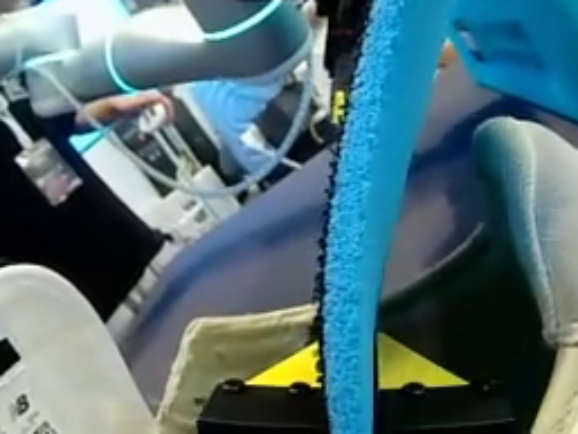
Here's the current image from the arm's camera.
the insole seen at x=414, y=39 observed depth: 0.052m
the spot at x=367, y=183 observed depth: 0.061m
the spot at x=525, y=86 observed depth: 0.380m
